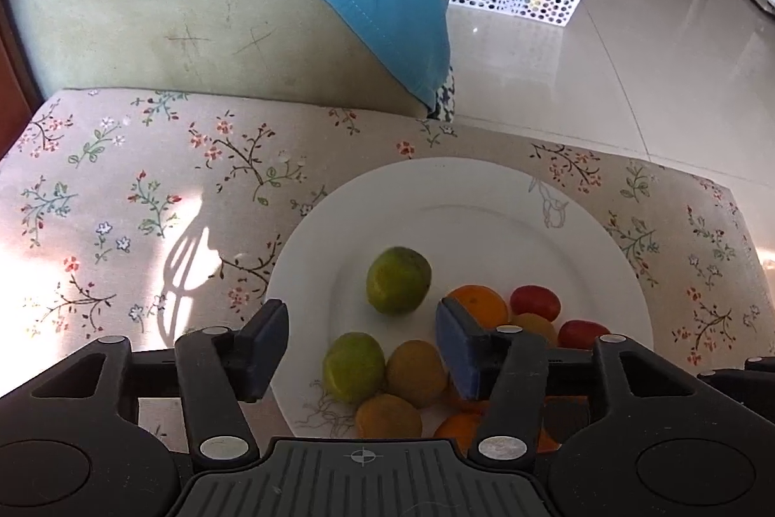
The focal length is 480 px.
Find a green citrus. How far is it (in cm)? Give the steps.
Pixel: (399, 281)
Edge pixels: (386, 314), (409, 248)
Apparent size = √((409 - 386)² + (314 - 248)²) = 70 px
Physical size ≈ 3.4 cm
Distance = focal length × physical size / apparent size = 480 × 3.4 / 70 = 23.3 cm
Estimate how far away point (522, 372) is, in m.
0.084
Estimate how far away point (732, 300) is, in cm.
25.2
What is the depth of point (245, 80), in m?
0.312
